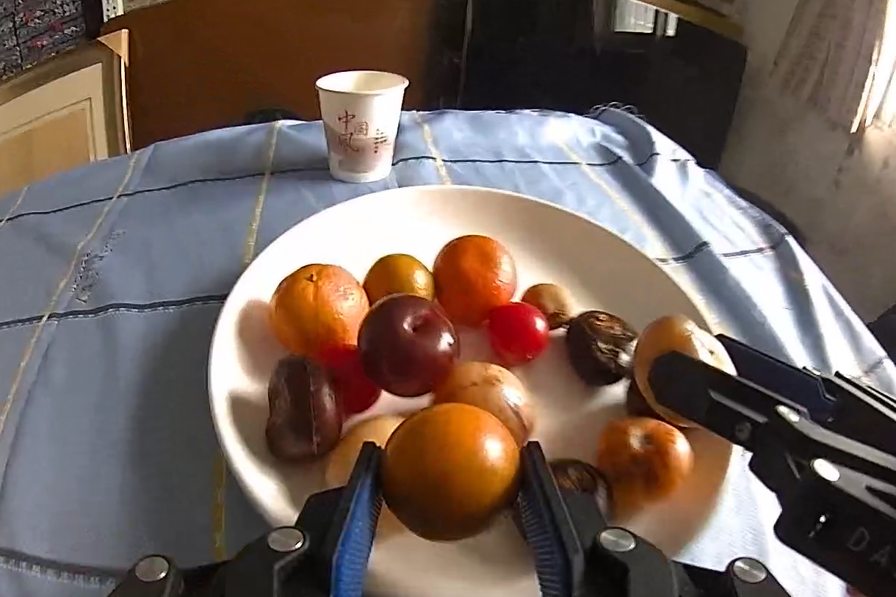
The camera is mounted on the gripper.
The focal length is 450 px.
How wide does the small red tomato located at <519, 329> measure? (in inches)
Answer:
1.2 inches.
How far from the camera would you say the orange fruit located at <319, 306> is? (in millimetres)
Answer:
193 millimetres.
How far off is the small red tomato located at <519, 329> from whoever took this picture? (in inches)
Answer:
8.5 inches.
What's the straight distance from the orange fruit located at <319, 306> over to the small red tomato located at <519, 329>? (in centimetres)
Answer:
9.4 centimetres.
